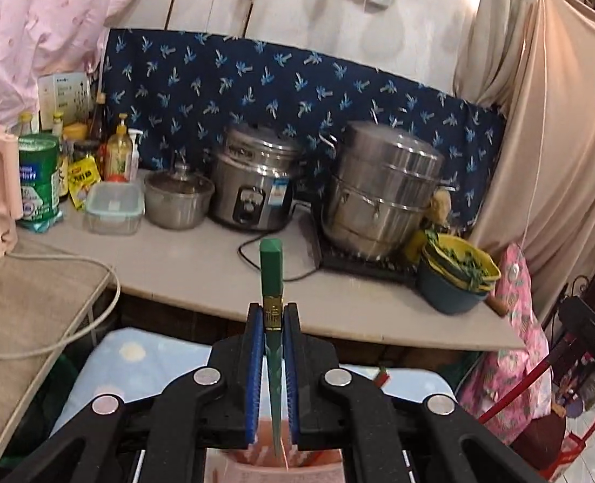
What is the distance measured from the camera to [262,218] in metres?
0.88

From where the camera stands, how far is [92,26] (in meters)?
0.70

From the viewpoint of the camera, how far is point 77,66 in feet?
2.60

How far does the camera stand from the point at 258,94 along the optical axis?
3.216ft

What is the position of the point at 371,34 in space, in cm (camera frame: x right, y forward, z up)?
(27.9, 100.2, 73.5)

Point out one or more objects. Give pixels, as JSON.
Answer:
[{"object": "green chopstick", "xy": [272, 275]}]

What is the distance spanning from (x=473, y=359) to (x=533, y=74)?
995mm

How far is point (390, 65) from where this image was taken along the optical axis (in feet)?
3.47

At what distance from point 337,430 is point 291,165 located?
33.01 inches

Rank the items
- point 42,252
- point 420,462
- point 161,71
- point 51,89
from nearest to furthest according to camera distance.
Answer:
point 420,462, point 42,252, point 51,89, point 161,71

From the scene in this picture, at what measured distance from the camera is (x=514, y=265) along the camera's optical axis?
96.4cm

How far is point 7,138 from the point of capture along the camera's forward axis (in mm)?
370

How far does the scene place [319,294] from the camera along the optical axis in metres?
0.75

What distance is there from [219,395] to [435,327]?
0.79m

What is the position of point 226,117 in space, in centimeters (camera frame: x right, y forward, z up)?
(-23.1, 102.0, 40.6)

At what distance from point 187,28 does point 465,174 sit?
43.47 inches

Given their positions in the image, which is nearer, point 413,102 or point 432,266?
point 432,266

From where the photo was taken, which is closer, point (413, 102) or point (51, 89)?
point (51, 89)
